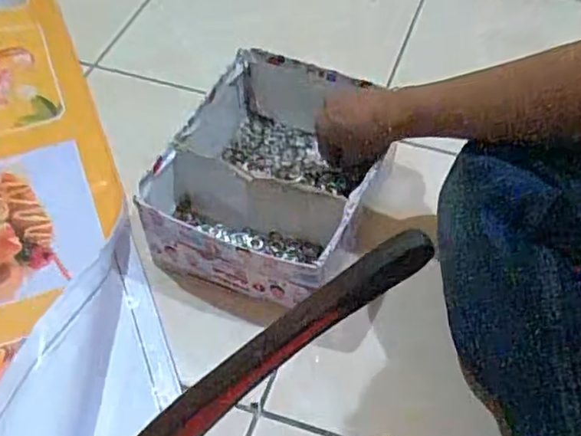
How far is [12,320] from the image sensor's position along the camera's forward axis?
616 millimetres

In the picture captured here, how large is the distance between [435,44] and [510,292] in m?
0.755

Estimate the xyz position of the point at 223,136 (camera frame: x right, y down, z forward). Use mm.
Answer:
(-82, -99, 765)

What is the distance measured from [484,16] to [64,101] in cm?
75.1

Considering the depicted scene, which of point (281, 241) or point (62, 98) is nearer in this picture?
point (281, 241)

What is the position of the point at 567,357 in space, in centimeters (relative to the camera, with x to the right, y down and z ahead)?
(23.0, 11.6, 47.4)

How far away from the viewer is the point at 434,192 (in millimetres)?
728

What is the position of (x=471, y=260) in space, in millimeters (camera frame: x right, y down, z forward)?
(166, 41, 533)

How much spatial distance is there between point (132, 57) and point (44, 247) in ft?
1.265

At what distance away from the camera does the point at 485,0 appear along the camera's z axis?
1090 millimetres

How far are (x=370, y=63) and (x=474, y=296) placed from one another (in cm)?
81.6

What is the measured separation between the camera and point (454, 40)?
1.161m

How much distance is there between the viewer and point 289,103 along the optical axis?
2.447 ft

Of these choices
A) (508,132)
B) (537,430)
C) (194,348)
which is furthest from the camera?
(194,348)

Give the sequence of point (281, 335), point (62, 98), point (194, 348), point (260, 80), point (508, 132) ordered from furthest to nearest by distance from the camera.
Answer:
point (62, 98) > point (260, 80) > point (194, 348) > point (508, 132) > point (281, 335)

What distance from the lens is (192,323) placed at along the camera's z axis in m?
0.616

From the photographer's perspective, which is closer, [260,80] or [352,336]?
[352,336]

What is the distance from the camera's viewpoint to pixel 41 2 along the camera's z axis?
1.085 meters

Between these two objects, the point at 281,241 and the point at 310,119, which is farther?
the point at 310,119

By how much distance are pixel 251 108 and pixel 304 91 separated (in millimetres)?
81

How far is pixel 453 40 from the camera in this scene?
45.50 inches

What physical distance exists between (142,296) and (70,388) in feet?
0.397

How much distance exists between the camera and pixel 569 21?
1203mm
